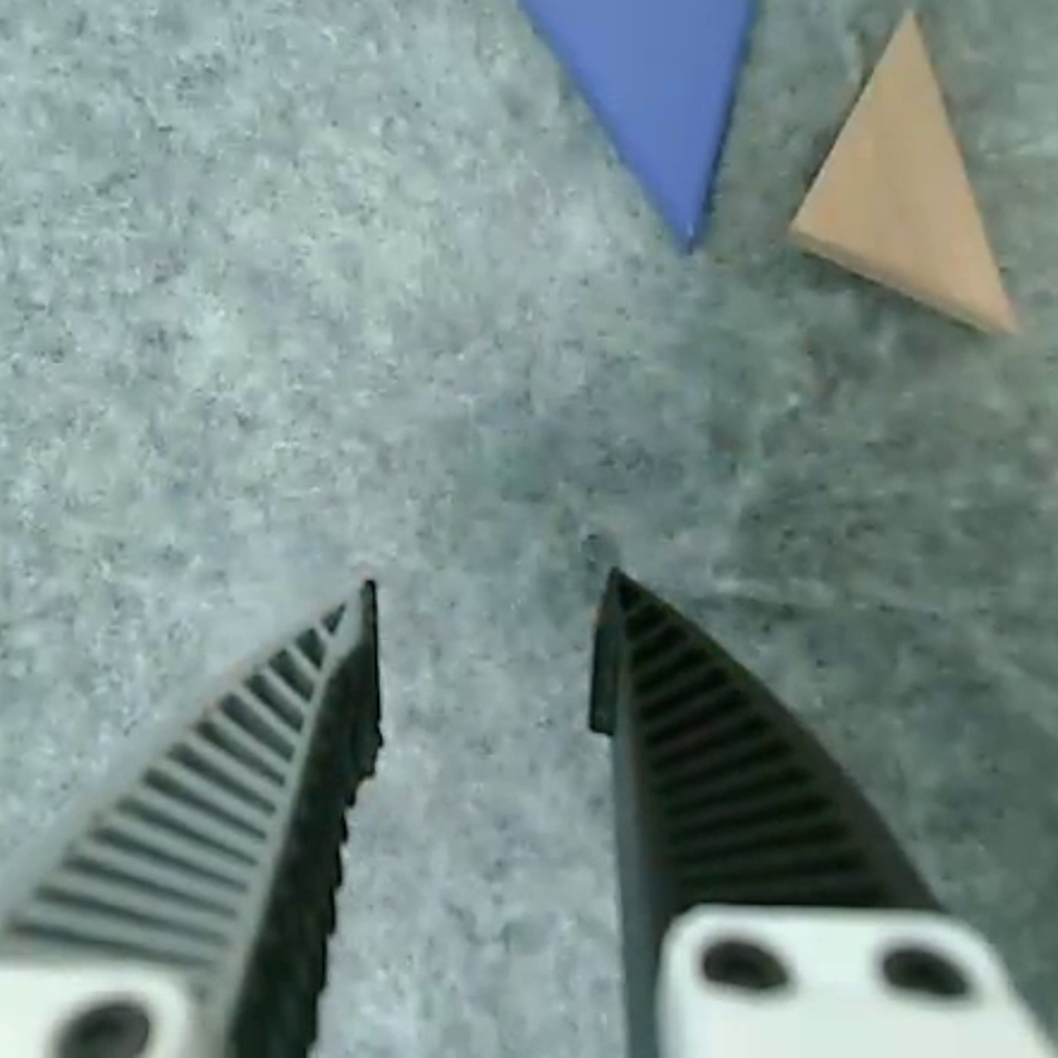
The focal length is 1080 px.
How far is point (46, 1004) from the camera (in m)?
0.069
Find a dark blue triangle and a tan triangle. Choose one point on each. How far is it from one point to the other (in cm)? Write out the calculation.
Dark blue triangle: at (648, 10), depth ~ 14.8 cm
Tan triangle: at (911, 185), depth ~ 14.4 cm
Gap across the image ~ 4.3 cm
Depth gap = 14.8 - 14.4 = 0.4 cm
Straight-line distance = sqrt(gap across the image**2 + depth gap**2) = sqrt(4.3**2 + 0.4**2) = 4.3 cm
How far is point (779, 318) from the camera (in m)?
0.153
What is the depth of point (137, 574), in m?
0.162
